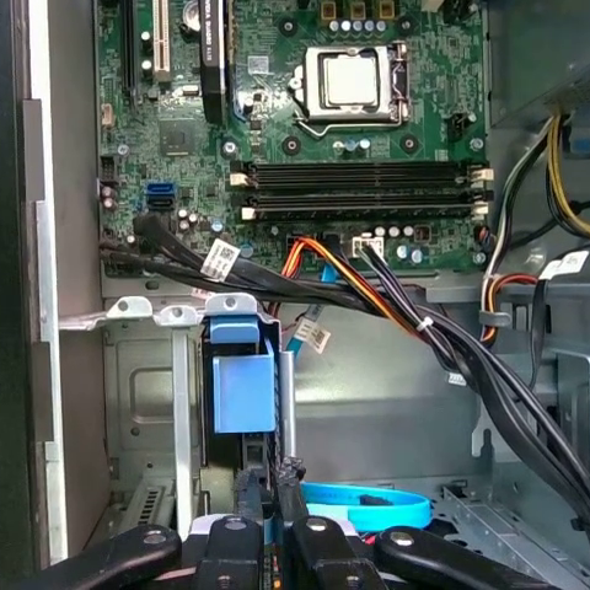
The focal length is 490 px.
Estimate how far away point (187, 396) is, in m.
0.168
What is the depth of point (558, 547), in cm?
25.5
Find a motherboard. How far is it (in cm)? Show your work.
Position in the image: (266, 123)
Endpoints: (101, 136), (484, 136)
Span in pixels = 484 - 101 = 383 px
Actual span ~ 24.3 cm
Distance = focal length * actual span / span in pixels = 490 * 24.3 / 383 = 31.1 cm
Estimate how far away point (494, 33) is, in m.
0.312
